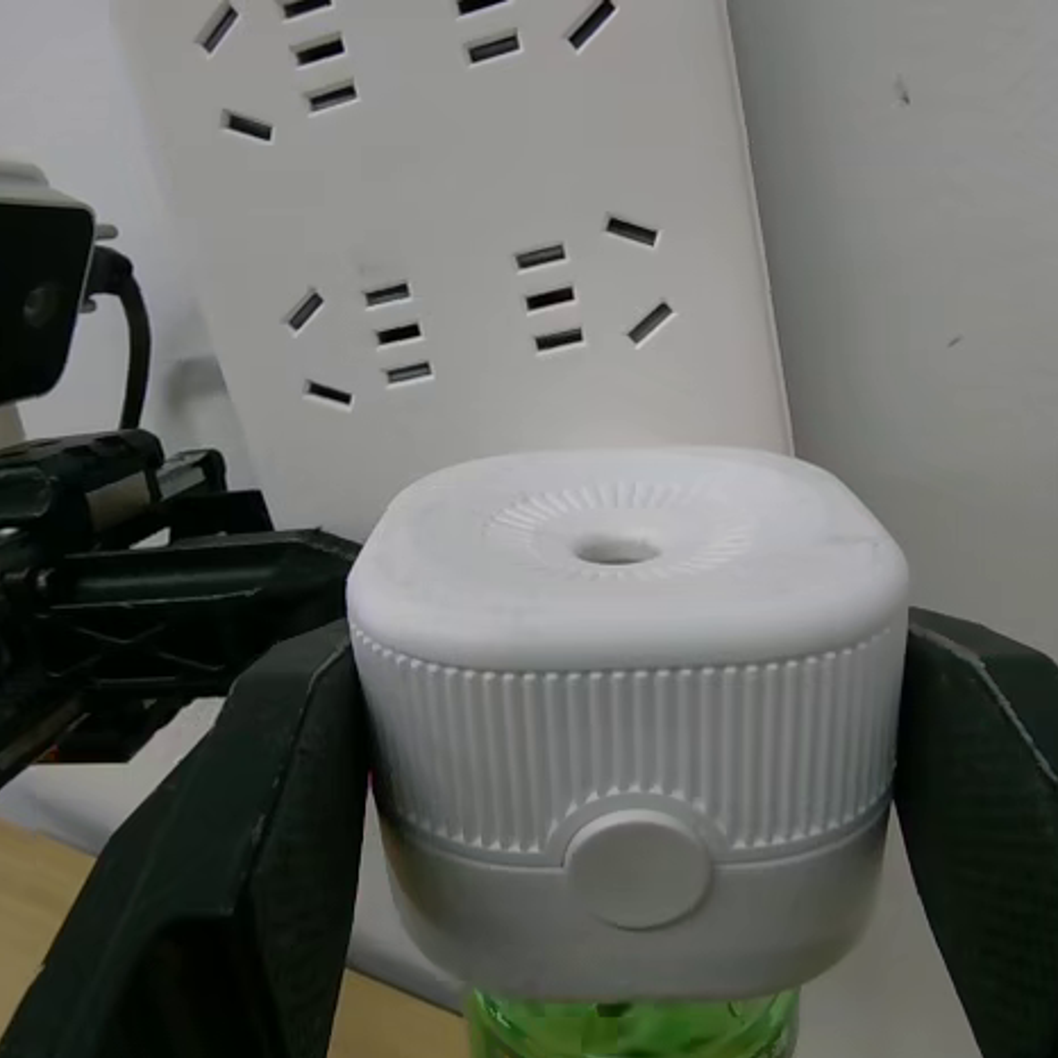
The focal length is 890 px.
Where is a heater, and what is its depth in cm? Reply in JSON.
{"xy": [630, 679], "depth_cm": 7.5}
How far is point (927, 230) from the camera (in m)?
0.151
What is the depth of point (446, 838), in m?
0.084
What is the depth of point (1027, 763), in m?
0.067
